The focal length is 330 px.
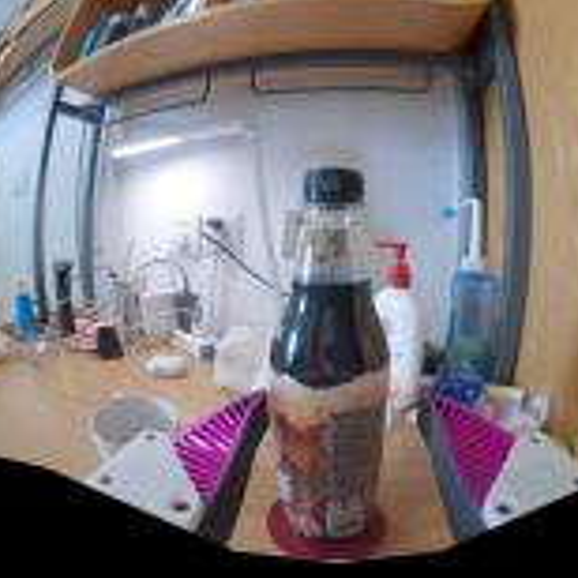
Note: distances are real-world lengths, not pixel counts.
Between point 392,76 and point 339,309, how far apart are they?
557mm

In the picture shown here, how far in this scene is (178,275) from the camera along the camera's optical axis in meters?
0.681

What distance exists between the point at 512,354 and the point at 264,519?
37.9cm

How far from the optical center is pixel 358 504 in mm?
154

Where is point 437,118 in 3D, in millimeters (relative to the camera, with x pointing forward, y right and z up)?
(517, 274, 326)

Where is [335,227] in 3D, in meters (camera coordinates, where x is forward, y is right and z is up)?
(0.139, 0.020, 0.027)

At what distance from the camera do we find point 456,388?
0.358 metres

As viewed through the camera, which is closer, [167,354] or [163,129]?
[167,354]

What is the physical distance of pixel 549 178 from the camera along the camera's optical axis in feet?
0.910

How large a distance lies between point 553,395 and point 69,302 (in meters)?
0.831

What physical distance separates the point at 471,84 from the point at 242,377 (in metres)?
0.611

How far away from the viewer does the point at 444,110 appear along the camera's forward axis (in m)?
0.511

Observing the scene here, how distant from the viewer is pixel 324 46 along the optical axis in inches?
16.91

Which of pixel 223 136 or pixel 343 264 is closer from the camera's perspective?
pixel 343 264

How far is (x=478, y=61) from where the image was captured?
14.54 inches

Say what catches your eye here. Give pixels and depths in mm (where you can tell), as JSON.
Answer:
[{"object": "round red coaster", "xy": [332, 553]}, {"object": "wooden table", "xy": [31, 410]}, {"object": "white cup", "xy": [133, 425], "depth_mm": 258}, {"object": "white spray bottle", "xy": [399, 328], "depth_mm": 354}, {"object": "wooden shelf", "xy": [275, 16], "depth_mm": 341}, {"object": "bluish bottle", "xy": [471, 313], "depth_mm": 383}]

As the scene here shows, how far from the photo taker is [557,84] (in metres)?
0.212

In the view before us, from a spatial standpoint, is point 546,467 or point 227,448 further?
point 227,448
